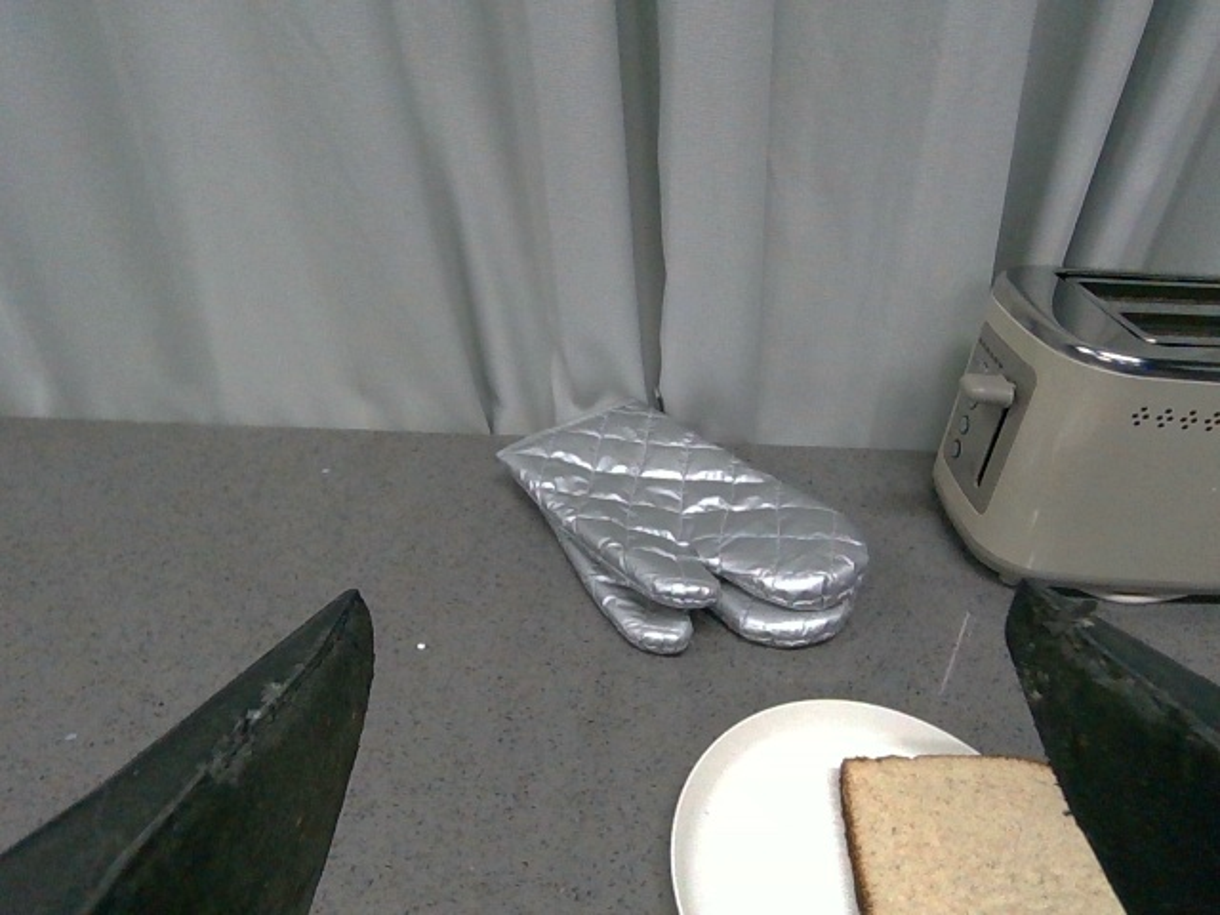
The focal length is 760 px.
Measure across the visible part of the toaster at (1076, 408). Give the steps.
Real span ≈ 21.9 cm
Edges: (1076, 271), (1076, 586)
Span in the image = 586 - 271 = 315 px
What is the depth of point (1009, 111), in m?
0.51
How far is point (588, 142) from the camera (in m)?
0.54
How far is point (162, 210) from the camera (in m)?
0.60
